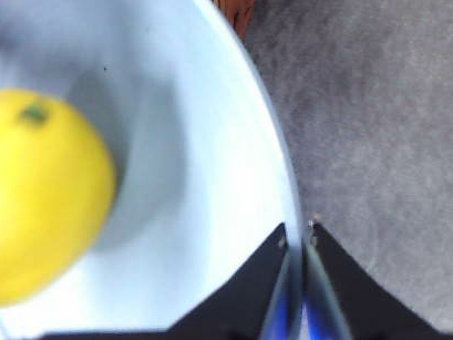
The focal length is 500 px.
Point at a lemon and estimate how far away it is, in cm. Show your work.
Pixel: (26, 173)
Edges: (25, 91), (25, 297)
Size in the image = 297 − 91 = 206 px
True size ≈ 7.1 cm
Distance = focal length × true size ÷ size in the image = 500 × 7.1 ÷ 206 = 17.2 cm
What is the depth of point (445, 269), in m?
0.243
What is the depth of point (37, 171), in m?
0.163
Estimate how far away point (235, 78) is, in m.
0.138
